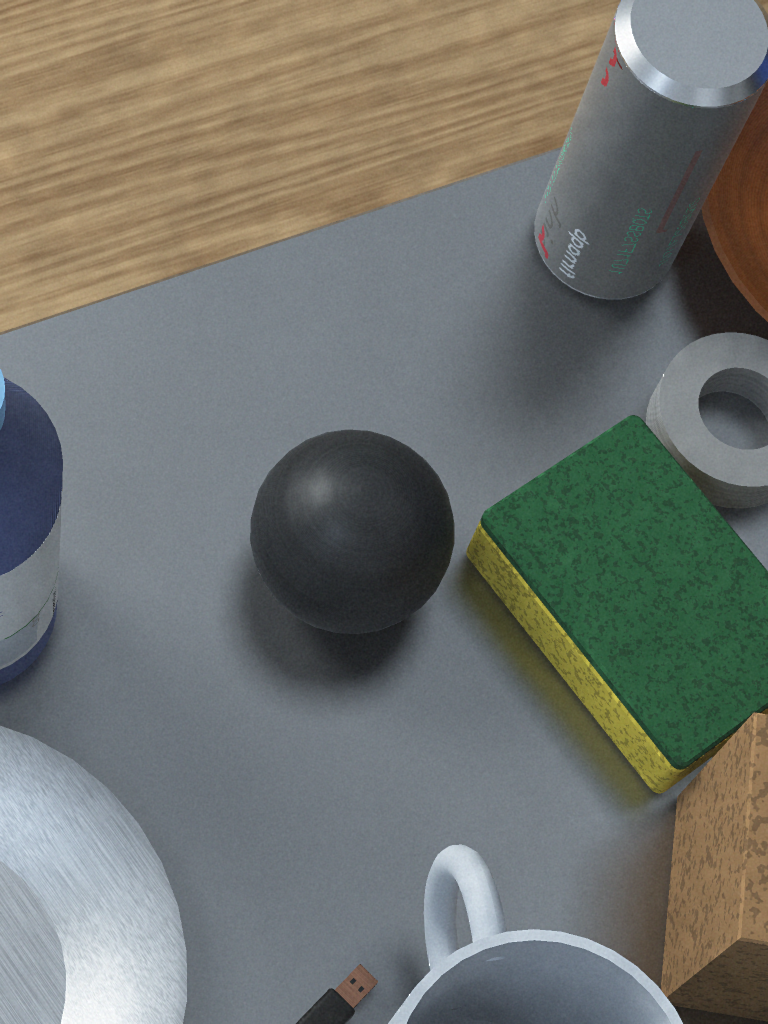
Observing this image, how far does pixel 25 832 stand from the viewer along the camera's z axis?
0.72 metres

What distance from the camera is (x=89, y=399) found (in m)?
0.80

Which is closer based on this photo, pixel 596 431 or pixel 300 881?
pixel 300 881

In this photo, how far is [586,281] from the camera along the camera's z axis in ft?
2.72

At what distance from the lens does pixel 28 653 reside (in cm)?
74.3

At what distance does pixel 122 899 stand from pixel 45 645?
0.09m

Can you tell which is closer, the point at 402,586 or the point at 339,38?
the point at 402,586

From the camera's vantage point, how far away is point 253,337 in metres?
0.81

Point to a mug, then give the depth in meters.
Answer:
(517, 964), 0.653 meters

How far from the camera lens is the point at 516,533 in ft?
2.50

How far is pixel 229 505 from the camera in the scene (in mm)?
787

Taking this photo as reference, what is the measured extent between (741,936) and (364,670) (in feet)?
0.56

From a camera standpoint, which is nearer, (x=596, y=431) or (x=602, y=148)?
(x=602, y=148)

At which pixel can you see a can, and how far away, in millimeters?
(650,140), 744 millimeters

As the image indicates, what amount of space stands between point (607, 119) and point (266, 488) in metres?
0.16

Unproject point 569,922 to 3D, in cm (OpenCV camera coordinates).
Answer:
(6.0, 13.3, 74.6)

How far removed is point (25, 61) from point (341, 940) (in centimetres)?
132.2

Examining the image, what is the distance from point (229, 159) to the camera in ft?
6.27

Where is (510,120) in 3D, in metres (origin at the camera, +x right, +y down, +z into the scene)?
(0.108, -0.333, 1.965)
